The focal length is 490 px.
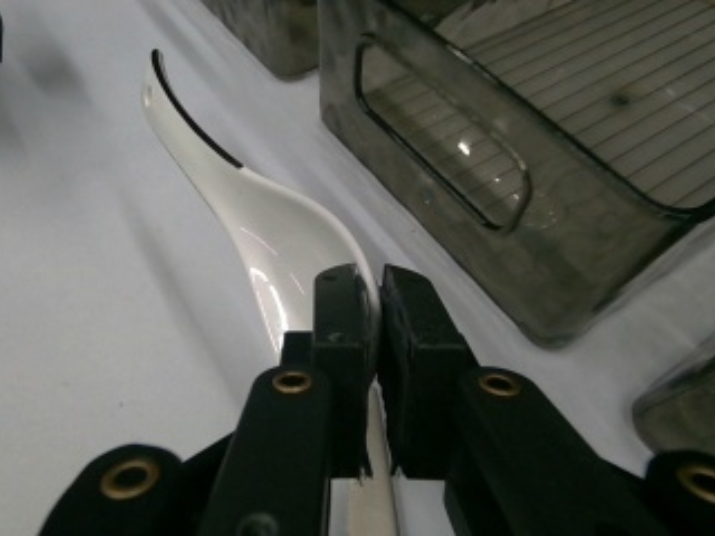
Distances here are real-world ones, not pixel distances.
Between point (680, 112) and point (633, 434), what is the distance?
164 millimetres

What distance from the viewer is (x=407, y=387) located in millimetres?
76

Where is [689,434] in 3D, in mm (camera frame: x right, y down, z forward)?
(91, 46, 141)

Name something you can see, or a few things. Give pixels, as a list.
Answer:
- white spoon [278,235]

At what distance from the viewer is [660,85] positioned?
0.253 m

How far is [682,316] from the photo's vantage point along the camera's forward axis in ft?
0.596

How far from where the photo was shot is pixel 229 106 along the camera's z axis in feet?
0.772

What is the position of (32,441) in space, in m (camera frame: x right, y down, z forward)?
(-0.105, 0.056, 0.147)

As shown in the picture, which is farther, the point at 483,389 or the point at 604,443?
the point at 604,443

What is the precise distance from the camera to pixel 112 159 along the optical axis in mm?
214

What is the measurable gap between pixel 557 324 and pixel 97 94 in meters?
0.237

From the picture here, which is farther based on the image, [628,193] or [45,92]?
[45,92]

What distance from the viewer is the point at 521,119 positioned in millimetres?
128

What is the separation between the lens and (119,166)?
0.212 m

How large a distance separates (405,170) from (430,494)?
0.112 metres

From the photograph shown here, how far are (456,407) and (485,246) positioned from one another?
105 millimetres

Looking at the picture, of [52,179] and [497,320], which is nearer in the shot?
[497,320]

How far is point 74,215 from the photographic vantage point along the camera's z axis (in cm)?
19.7
